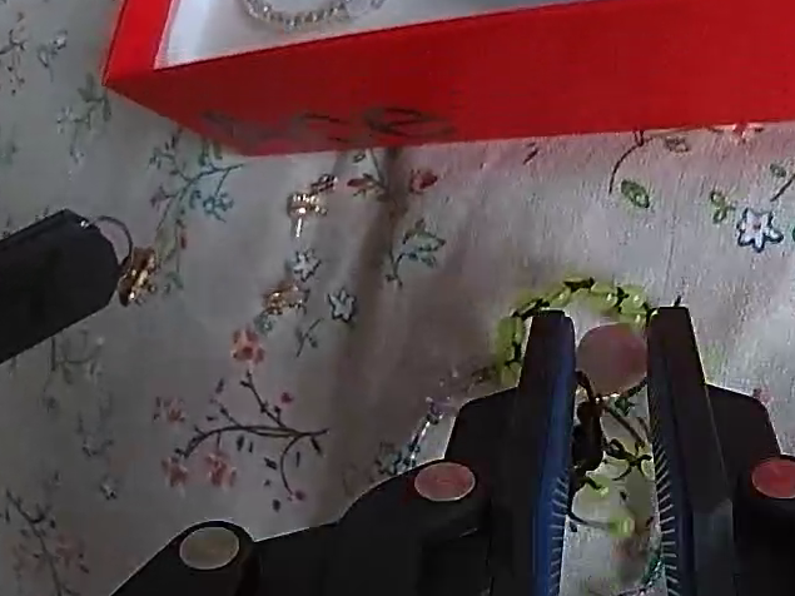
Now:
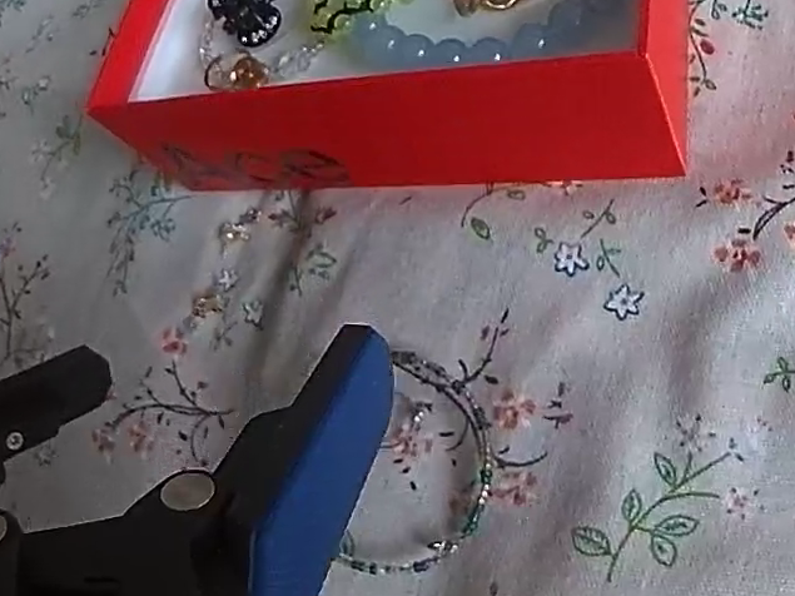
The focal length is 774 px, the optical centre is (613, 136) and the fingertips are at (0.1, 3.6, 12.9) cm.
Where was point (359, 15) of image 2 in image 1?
out of view
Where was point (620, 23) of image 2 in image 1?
out of view
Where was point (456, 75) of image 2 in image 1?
[623, 4]
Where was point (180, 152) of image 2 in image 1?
[230, 118]
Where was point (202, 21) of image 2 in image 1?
out of view
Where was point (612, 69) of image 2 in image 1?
out of view
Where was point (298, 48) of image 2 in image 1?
out of view
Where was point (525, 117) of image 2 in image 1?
[712, 50]
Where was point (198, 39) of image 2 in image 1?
out of view
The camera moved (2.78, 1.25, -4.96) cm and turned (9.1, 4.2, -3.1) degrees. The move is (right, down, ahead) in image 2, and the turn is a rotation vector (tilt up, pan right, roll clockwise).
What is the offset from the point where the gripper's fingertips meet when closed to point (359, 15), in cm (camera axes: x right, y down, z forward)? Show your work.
Match in image 1: out of view, so can't triangulate
Depth by eye ≈ 20.0 cm
Right of the camera ≈ -6.9 cm
Down from the camera ≈ -3.3 cm
Offset = (right, down, depth) - fingertips = (-6.9, -3.3, 20.0) - (0.1, 3.6, 12.9) = (-7.0, -6.9, 7.1) cm
Between the fingers? no
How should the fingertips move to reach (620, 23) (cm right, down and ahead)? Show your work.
Match in image 1: out of view, so can't triangulate
Depth by eye ≈ 18.4 cm
Right of the camera = (x - centre x) · depth / focal length = (620 - 613) · 18.4 / 774 = 0.2 cm
Down from the camera = (y - centre y) · depth / focal length = (23 - 136) · 18.4 / 774 = -2.7 cm
Offset = (right, down, depth) - fingertips = (0.2, -2.7, 18.4) - (0.1, 3.6, 12.9) = (0.1, -6.3, 5.5) cm
Between the fingers? no
